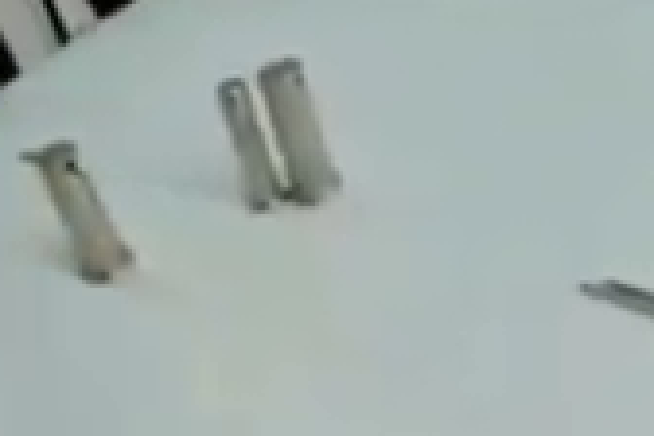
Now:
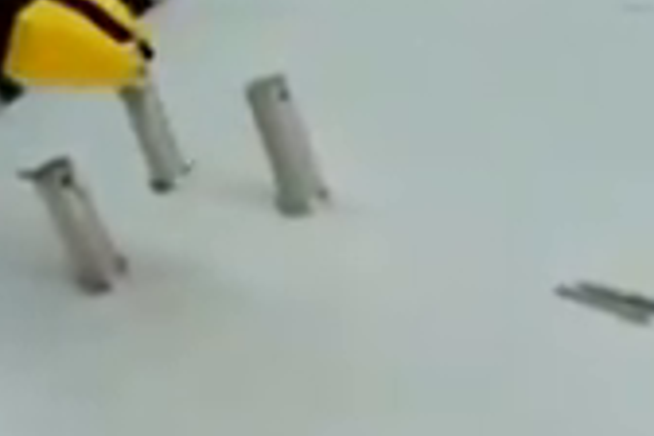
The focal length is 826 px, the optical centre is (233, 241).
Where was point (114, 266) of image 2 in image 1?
[117, 255]
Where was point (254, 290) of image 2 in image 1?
[262, 280]
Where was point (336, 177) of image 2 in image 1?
[347, 165]
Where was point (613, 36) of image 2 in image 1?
[625, 27]
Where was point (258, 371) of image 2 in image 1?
[268, 366]
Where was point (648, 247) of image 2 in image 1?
out of view
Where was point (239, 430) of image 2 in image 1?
[249, 426]
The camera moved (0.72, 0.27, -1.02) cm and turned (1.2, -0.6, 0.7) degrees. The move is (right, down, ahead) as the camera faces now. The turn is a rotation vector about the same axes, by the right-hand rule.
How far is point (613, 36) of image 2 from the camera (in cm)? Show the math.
Same point in image 1: (625, 27)
Lens distortion: too large to triangulate
Estimated depth ~ 44.0 cm
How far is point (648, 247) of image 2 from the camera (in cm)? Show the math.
Same point in image 1: out of view, so can't triangulate
Estimated depth ~ 29.0 cm
